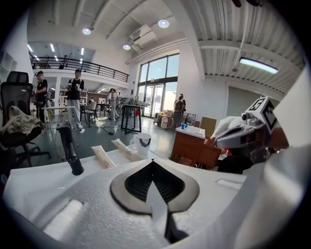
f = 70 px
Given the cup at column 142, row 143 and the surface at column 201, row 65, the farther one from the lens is the surface at column 201, row 65.
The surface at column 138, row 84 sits 5.44 m from the camera.
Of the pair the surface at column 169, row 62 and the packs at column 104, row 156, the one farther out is the surface at column 169, row 62.
